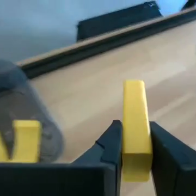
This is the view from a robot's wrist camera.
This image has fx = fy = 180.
Quick one: the spot at pixel (64, 132) or the spot at pixel (124, 109), which is farther out from the camera? Return JSON.
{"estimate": "spot at pixel (64, 132)"}
Please compute the straight-line distance between the spot at pixel (124, 109) and the yellow block at (135, 125). Report lengths in centimetres. Return JSON.
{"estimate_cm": 1.3}
How far off is the spot at pixel (28, 11) from whoever took this picture, in centimetres? Return JSON.
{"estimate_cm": 126.9}
Which one's further back, the spot at pixel (3, 161) or the yellow block at (135, 125)? Return JSON.
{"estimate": "spot at pixel (3, 161)"}
please estimate depth for the spot at pixel (105, 83)
Report lengths in centimetres. Return JSON.
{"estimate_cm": 32.7}
Work out how far the spot at pixel (161, 59) is from the camera's viewpoint. Report lengths in centimetres. Return JSON.
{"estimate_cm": 36.6}
In this picture, how far from the camera is the spot at pixel (47, 39), in centimetres? Return JSON.
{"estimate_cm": 122.2}
